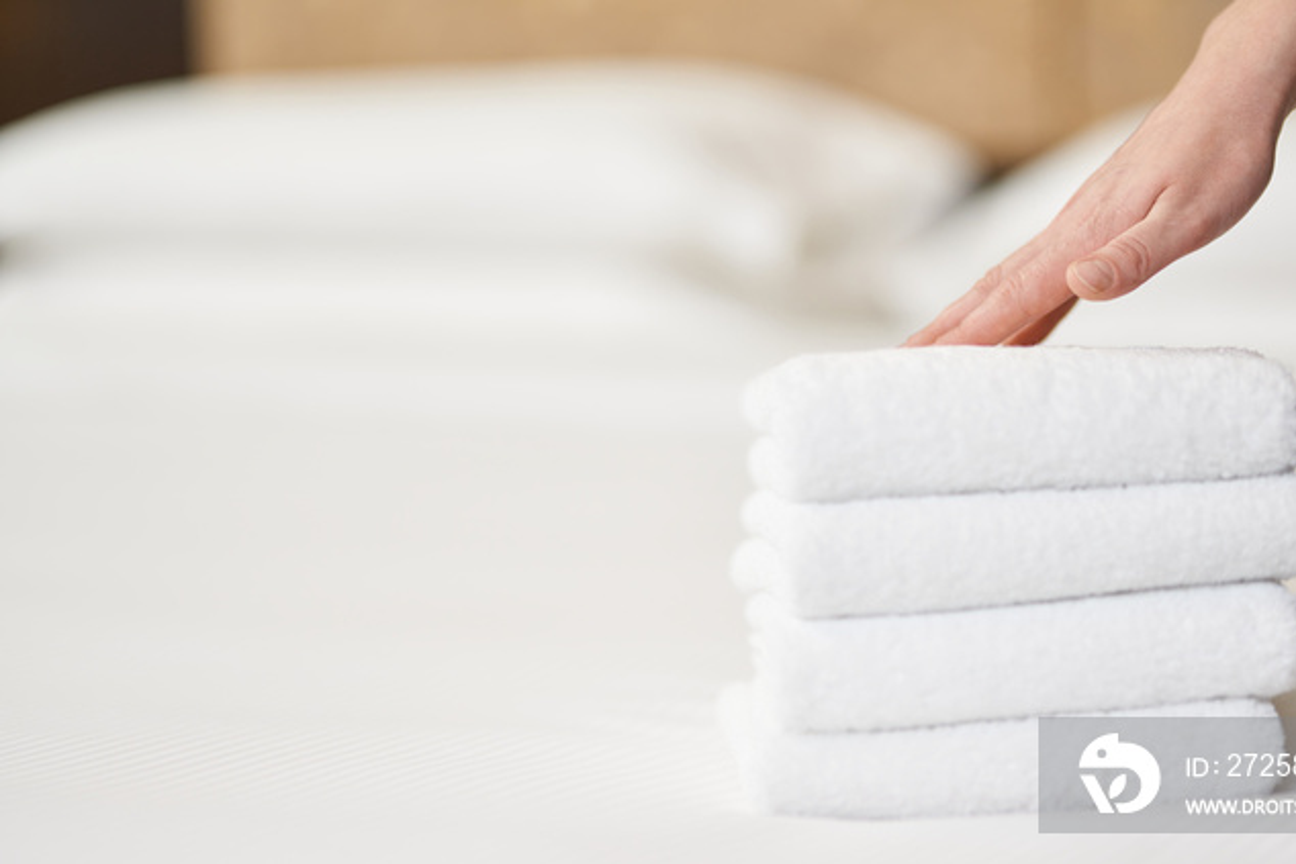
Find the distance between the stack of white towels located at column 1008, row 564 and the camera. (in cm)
85.6 cm
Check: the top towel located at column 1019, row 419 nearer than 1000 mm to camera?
Yes
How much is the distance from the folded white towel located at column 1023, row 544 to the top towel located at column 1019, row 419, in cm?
4.7 cm
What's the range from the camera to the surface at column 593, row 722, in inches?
39.6 in
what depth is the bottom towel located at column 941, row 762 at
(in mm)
873 mm
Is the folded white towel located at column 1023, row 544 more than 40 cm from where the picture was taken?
Yes
